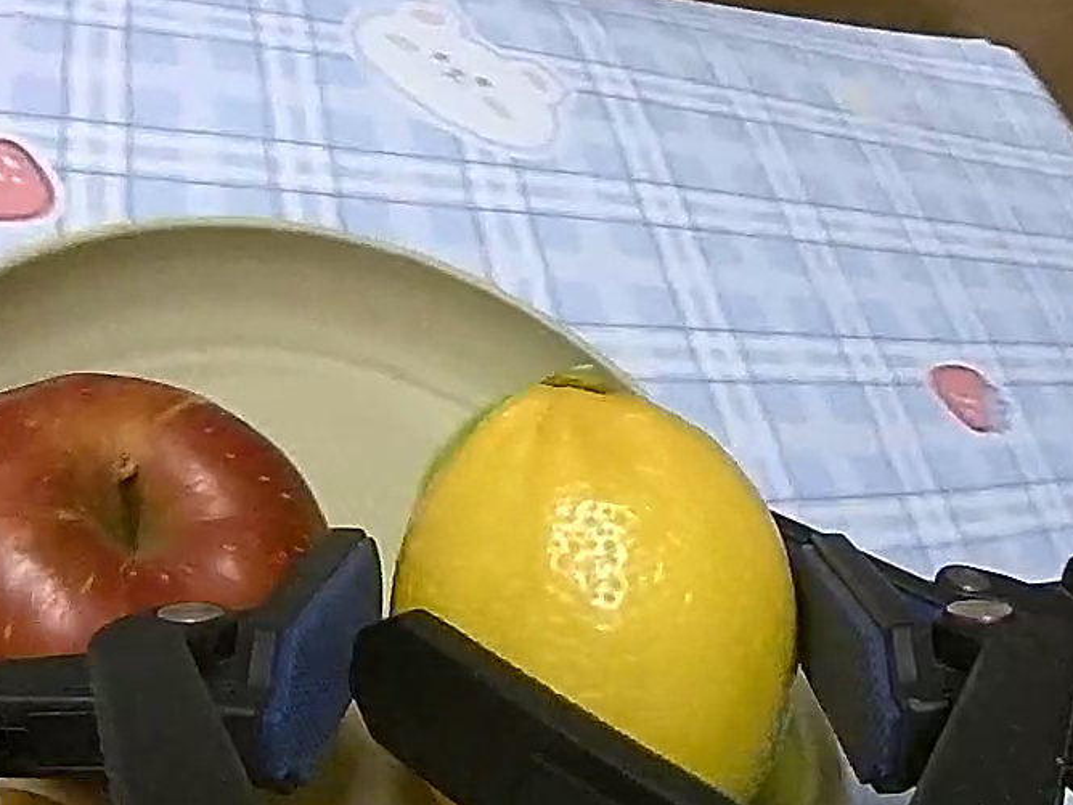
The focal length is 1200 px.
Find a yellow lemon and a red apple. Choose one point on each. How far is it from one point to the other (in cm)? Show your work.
Yellow lemon: pixel (583, 532), depth ≈ 13.4 cm
Red apple: pixel (65, 503), depth ≈ 14.3 cm
Gap across the image ≈ 6.7 cm
Depth gap = 14.3 - 13.4 = 0.9 cm
Total distance = sqrt(gap across the image^2 + depth gap^2) = sqrt(6.7^2 + 0.9^2) = 6.8 cm
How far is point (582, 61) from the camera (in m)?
0.36
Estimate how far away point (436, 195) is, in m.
0.30
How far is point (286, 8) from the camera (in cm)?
31.8
